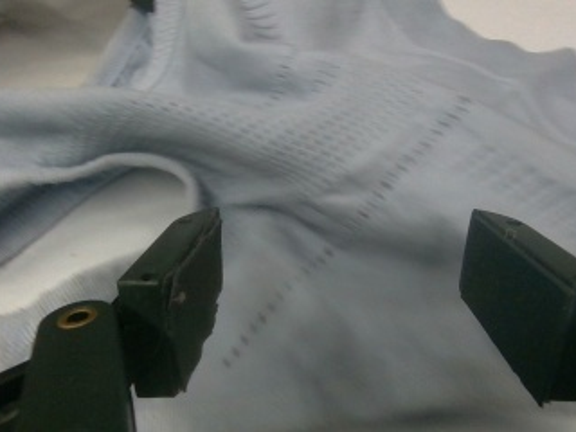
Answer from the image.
[request] Tell me the distance from the viewpoint to the point at [513, 404].
[reply] Depth: 0.118 m.
[request] How far away from the viewer does the point at [490, 36] sit?
[reply] The camera is 0.241 m from the point at [490, 36].
[request] Does the point at [548, 294] lie farther from the camera than the point at [89, 103]?
[reply] no
[request] In this picture, how far from the camera is the point at [265, 272]?
[reply] Looks like 0.161 m.
